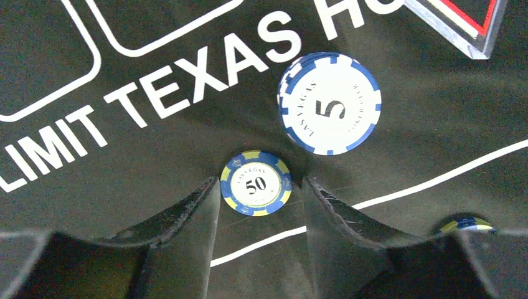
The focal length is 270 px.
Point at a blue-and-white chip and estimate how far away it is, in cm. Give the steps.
Pixel: (329, 99)
Edge pixels: (278, 103), (380, 103)
Size in pixels = 380 - 278 = 102 px
True size ≈ 4.1 cm
Depth = focal length * true size / size in pixels = 270 * 4.1 / 102 = 10.9 cm
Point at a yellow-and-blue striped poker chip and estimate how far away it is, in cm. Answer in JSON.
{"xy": [255, 179], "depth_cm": 14.9}
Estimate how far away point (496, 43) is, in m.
0.128
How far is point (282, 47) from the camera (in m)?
0.128
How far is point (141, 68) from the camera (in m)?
0.130
